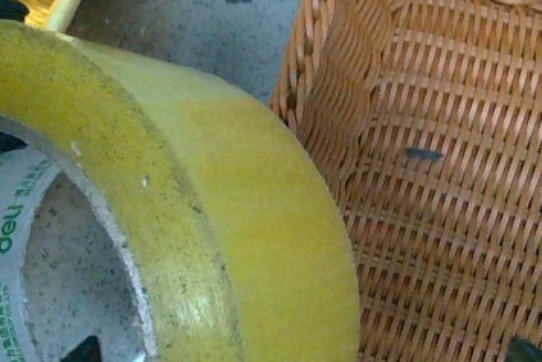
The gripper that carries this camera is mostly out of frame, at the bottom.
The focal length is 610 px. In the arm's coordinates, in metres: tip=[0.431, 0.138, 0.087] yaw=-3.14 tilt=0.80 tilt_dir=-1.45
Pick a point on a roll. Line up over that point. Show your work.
Roll: pixel (165, 223)
Spot straight below the gripper: (289, 351)
Error right in the image ≈ -0.016 m
Error up in the image ≈ 0.016 m
Image right, in the arm's axes = (cos(yaw), sin(yaw)) = (cos(-3.14), sin(-3.14)) = (-1.000, -0.002)
Image up, in the arm's axes = (-sin(yaw), cos(yaw)) = (0.002, -1.000)
Move = error right × image right + error up × image up = -0.016 × (-1.000, -0.002) + 0.016 × (0.002, -1.000) = (0.016, -0.016) m
New position = tip + move = (0.431, 0.138) + (0.016, -0.016) = (0.447, 0.122) m
Distance to move = √(0.016² + (-0.016)²) = 0.023 m
Already lined up (within 0.02 m)? 0.023 ≥ 0.02, so no
